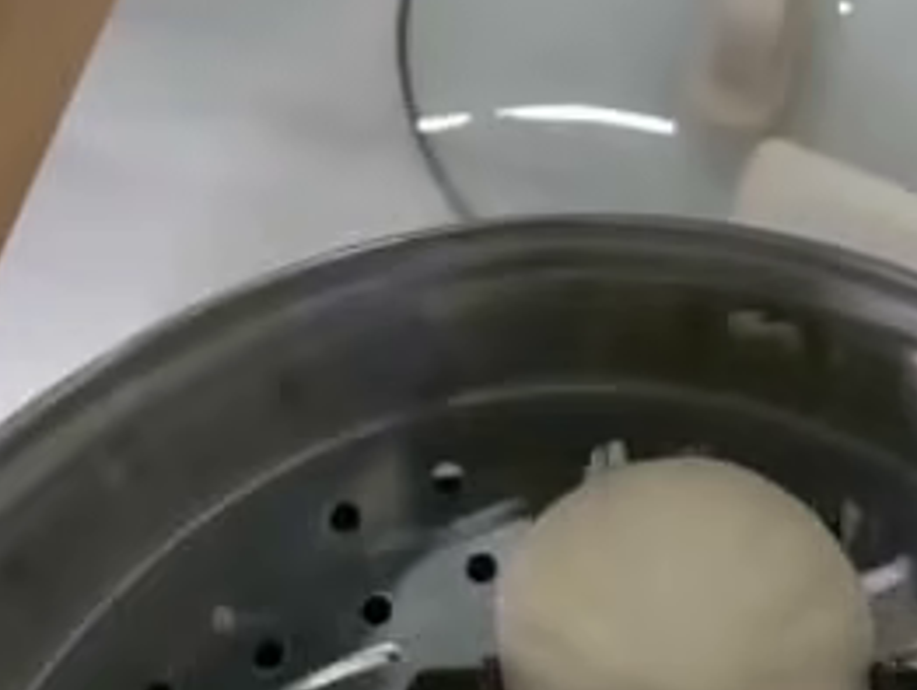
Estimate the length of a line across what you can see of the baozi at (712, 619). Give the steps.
Actual size: about 7.6 cm
Edge pixels: (495, 619), (873, 619)
Apparent size = 873 - 495 = 378 px
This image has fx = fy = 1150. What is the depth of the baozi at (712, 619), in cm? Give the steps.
Depth = focal length * actual size / apparent size = 1150 * 7.6 / 378 = 23.1 cm
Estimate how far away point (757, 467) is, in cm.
26.7
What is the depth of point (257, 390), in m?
0.253
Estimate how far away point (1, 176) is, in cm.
127.1
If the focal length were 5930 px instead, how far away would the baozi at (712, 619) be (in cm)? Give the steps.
Depth = focal length * actual size / apparent size = 5930 * 7.6 / 378 = 119.2 cm
